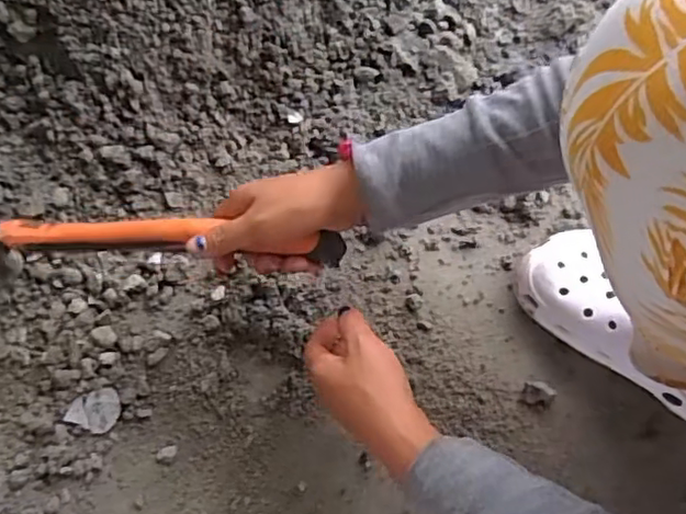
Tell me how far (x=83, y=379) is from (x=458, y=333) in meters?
0.316

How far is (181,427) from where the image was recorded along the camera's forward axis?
1.780 ft

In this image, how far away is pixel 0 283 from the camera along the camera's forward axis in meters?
0.567

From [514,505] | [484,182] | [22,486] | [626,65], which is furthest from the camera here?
[22,486]

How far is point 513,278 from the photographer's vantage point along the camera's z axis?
0.589 m

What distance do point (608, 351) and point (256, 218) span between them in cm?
30.2

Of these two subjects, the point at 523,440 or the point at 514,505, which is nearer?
the point at 514,505

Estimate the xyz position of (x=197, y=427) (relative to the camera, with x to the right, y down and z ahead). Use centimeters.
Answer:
(-12.0, 14.1, 54.3)

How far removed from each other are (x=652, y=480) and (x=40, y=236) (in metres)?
0.513

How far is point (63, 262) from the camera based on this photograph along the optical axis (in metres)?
0.570

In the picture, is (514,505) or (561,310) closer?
(514,505)

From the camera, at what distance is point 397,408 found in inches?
15.64

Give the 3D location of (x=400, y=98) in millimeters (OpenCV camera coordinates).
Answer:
(55, -153, 641)

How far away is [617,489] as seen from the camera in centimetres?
52.5

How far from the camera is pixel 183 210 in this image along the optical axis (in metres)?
0.607

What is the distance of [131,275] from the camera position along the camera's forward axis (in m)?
0.573

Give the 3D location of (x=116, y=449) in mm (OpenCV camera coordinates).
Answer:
(-183, 156, 534)

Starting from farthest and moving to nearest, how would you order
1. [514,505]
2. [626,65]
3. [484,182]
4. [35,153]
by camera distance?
[35,153], [484,182], [514,505], [626,65]

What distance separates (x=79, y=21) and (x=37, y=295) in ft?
0.788

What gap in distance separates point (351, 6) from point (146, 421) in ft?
1.393

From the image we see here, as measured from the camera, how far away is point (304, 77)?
63.3 cm

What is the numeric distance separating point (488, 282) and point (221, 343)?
0.790 feet

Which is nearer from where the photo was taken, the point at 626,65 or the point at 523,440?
the point at 626,65
